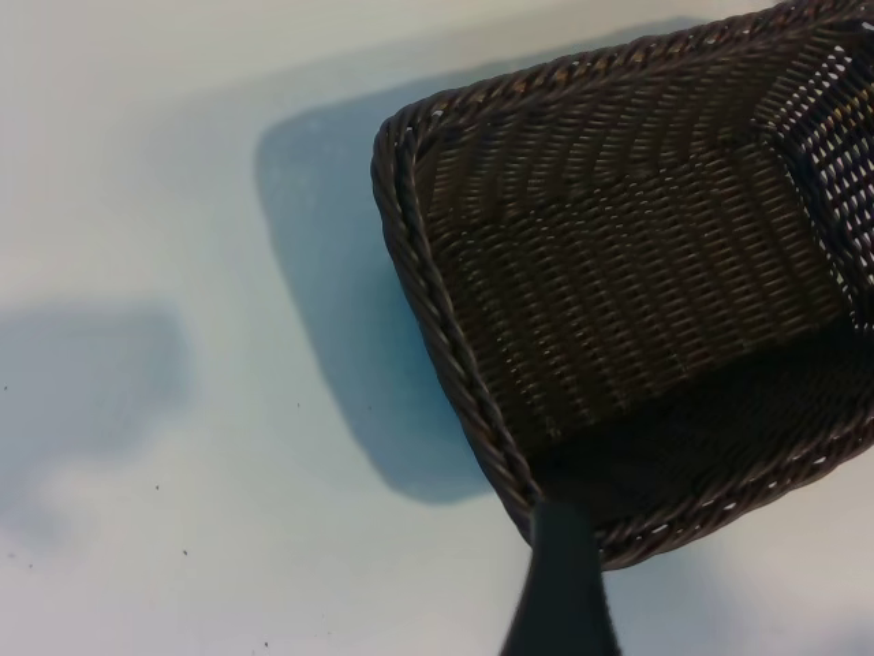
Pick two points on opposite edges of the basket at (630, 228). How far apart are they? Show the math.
Physical span ~ 21.3 cm
Edge pixels: (611, 50), (726, 522)
Span in the image = sqrt((726 - 611)**2 + (522 - 50)**2) = 486 px
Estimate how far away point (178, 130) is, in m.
0.357
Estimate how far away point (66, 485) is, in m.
0.300
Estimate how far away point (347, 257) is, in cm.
36.8
